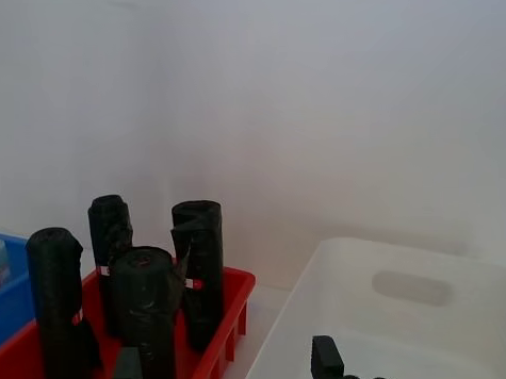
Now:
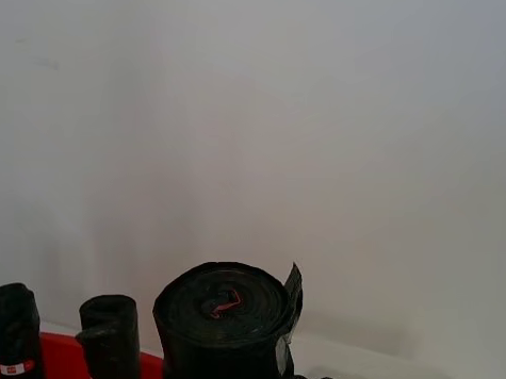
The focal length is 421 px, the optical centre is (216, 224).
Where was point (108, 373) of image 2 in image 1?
[197, 267]
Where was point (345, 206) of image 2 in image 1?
[406, 122]
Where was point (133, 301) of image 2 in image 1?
[218, 204]
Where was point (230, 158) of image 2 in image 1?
[296, 85]
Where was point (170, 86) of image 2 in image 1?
[240, 21]
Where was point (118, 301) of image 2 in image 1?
[204, 204]
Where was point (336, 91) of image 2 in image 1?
[398, 11]
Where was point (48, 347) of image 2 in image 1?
hidden
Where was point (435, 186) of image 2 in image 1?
[495, 96]
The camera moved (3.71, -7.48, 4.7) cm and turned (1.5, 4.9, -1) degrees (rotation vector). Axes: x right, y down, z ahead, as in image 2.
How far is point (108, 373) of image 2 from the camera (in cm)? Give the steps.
Same point in image 1: (197, 267)
Lens distortion: small
With the camera's turn undone = (197, 267) rotated by (-1.5, -4.9, 1) degrees = (160, 278)
Disparity in y = 278 − 373 = -95 px
Pixels from centre = 278 − 224 = 54 px
Depth = (focal length × move down − pixels from centre × move ahead) / disparity = (421 × (-7.48) − 54 × 4.7) / (-95) = (-3149.08 − 253.8) / (-95) = -3402.88 / (-95) = 35.8 cm
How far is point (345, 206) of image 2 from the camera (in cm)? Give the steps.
Same point in image 1: (406, 122)
Lens distortion: small
With the camera's turn undone = (406, 122) rotated by (-1.5, -4.9, 1) degrees = (365, 140)
Disparity in y = 140 − 206 = -66 px
Pixels from centre = 140 − 224 = -84 px
Depth = (focal length × move down − pixels from centre × move ahead) / disparity = (421 × (-7.48) − (-84) × 4.7) / (-66) = (-3149.08 − (-394.8)) / (-66) = -2754.28 / (-66) = 41.7 cm
